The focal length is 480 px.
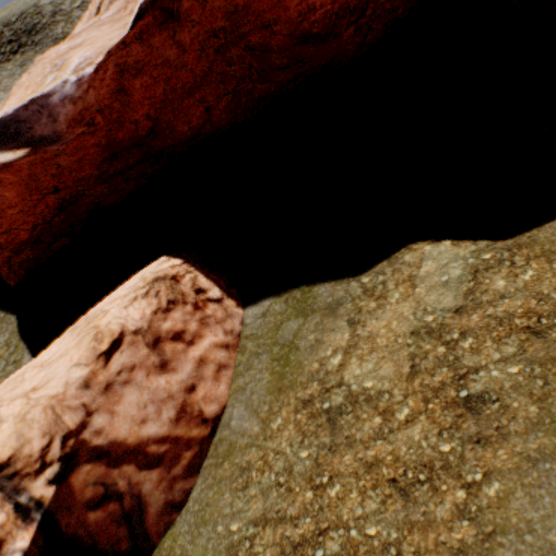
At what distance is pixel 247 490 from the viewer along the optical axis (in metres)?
11.2

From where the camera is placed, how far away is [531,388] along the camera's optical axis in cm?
974

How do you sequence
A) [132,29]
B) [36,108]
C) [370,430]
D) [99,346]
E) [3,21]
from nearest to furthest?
[370,430], [99,346], [132,29], [36,108], [3,21]

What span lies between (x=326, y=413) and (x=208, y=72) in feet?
44.0

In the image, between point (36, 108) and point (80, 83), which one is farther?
point (36, 108)

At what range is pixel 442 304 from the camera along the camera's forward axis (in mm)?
11668

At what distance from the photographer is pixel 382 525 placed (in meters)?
9.54

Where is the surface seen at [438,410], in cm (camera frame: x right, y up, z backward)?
(334, -276, -1031)

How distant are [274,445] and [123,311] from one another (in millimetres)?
5735

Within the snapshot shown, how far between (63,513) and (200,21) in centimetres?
1515

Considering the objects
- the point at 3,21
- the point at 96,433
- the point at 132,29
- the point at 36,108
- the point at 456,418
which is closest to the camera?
the point at 456,418

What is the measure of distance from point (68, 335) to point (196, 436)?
5634 millimetres

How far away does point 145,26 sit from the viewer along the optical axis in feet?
51.1

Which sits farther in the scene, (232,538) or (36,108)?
(36,108)

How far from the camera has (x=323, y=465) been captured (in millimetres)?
10768

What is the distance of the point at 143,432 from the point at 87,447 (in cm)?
130

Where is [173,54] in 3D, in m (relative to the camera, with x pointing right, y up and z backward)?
(-3.77, 8.04, -16.77)

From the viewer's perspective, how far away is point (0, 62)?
50.1 meters

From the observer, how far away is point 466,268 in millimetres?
11929

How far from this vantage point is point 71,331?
50.1ft

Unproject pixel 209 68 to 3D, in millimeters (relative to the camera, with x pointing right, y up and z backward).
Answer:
(-2623, 8021, -17851)

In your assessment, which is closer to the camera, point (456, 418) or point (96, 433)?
point (456, 418)

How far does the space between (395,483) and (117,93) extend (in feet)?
49.9
